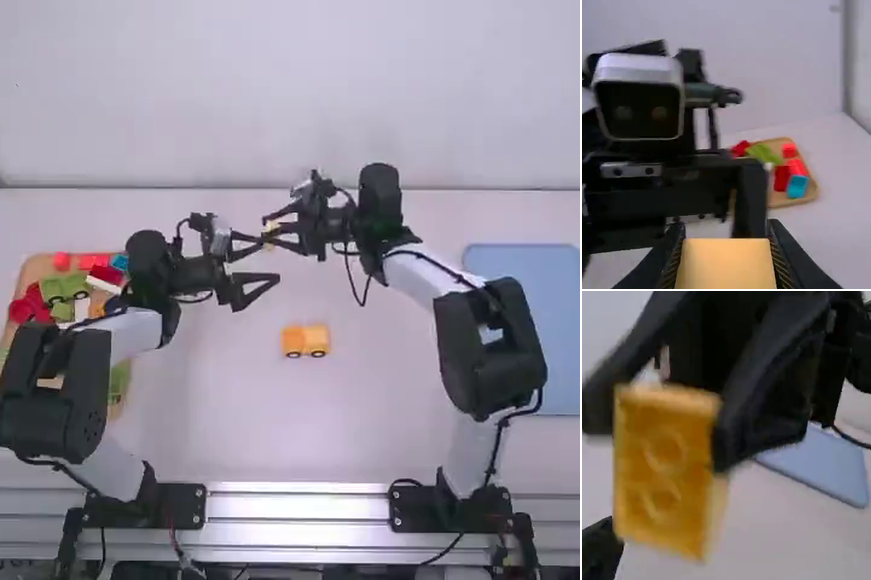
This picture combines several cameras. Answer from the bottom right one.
To line up with the block located at (662, 470), the gripper must shift left.
Viewed through the wrist-mounted camera, the block located at (662, 470) is displaced vertically from the gripper's boresight by 3.1 cm up.
In camera coordinates, the block located at (662, 470) has a depth of 7.3 cm.
